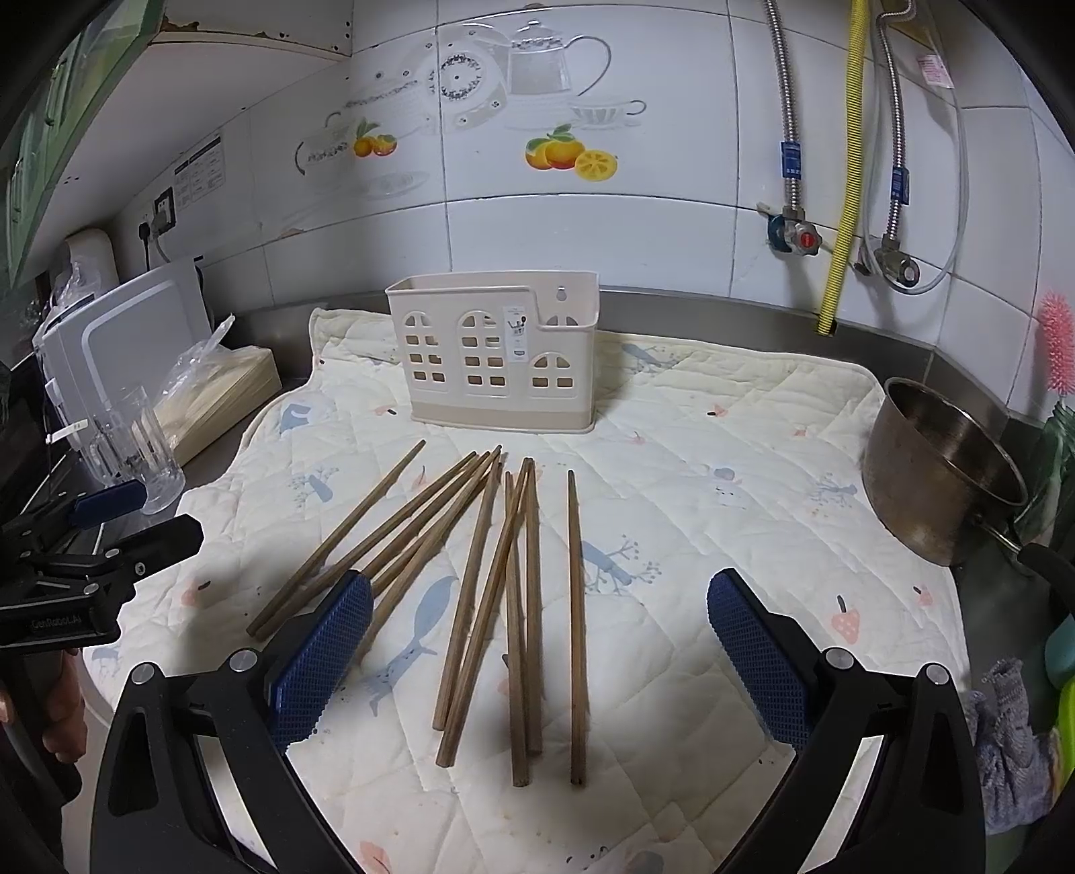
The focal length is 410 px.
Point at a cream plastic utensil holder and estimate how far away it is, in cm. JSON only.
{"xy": [494, 350], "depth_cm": 35.6}
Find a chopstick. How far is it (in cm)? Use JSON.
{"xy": [390, 477], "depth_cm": 34.4}
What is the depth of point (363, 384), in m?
0.483
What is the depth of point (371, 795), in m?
0.140
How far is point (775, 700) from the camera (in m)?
0.066
